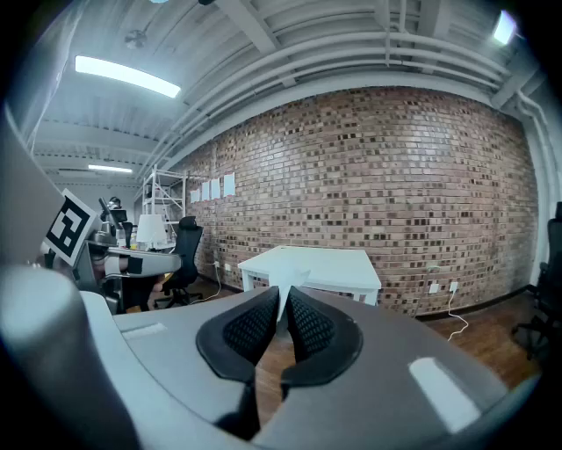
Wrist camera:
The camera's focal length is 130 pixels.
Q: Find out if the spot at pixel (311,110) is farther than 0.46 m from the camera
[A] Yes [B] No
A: [A]
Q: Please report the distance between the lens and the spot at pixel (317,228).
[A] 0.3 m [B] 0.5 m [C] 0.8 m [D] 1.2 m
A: [D]
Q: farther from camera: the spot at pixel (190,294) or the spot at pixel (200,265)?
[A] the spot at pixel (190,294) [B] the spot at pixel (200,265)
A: [B]
